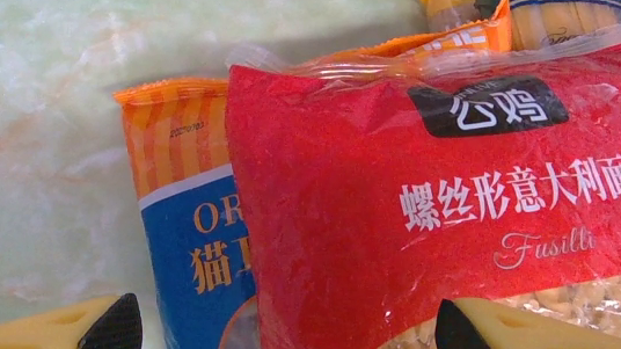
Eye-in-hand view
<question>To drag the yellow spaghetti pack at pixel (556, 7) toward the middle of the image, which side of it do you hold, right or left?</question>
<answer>left</answer>
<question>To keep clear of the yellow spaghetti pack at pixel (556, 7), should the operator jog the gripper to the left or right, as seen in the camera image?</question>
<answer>left</answer>
